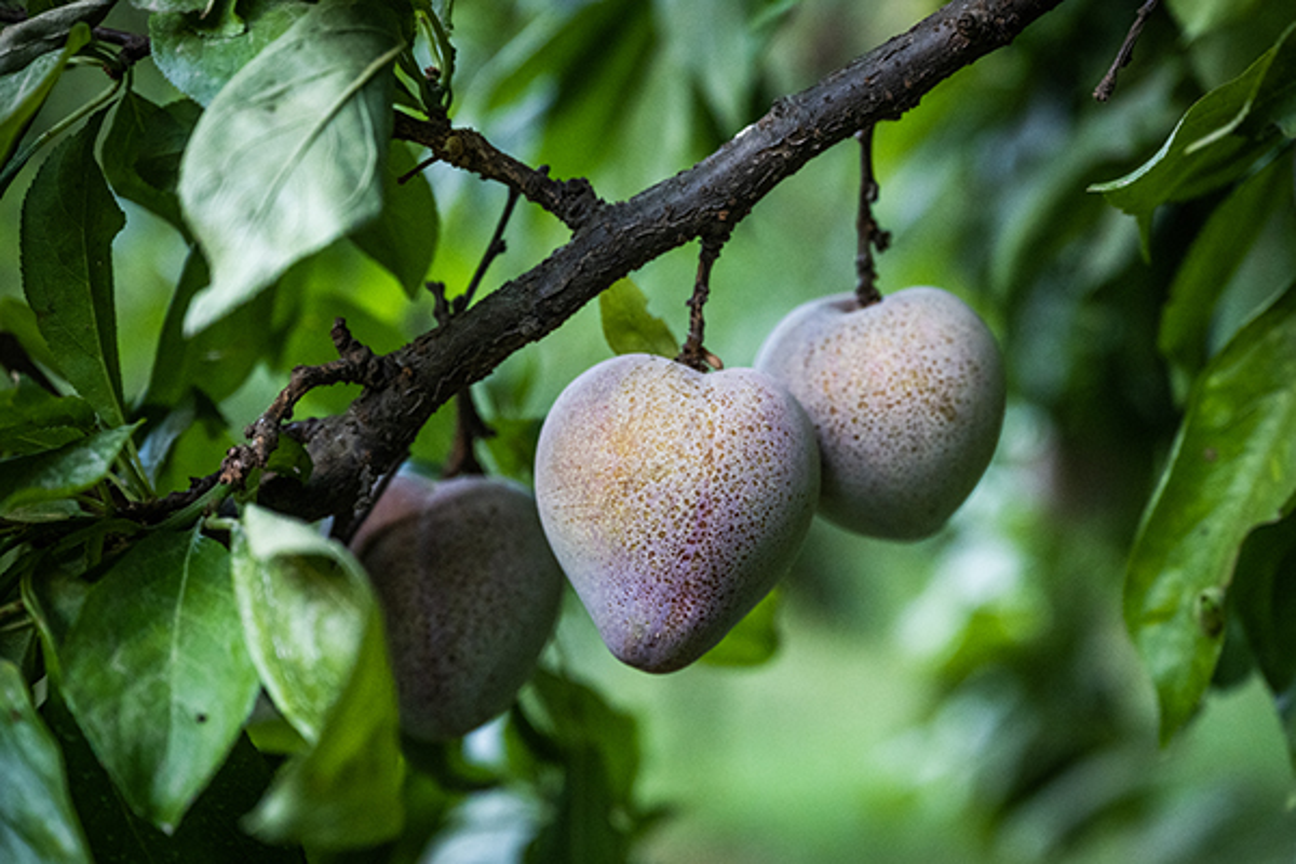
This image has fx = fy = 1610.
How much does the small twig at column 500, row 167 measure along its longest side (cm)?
I'd put the small twig at column 500, row 167 at 3.6 centimetres.
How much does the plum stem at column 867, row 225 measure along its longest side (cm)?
I'd put the plum stem at column 867, row 225 at 3.4 centimetres.
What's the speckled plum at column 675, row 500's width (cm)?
Probably around 4.8 centimetres.
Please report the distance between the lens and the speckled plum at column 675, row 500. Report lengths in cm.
Maybe 25.3 centimetres.
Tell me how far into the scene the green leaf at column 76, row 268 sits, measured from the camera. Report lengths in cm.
Maybe 27.0 centimetres.
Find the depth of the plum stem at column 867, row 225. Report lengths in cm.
Depth: 30.9 centimetres.
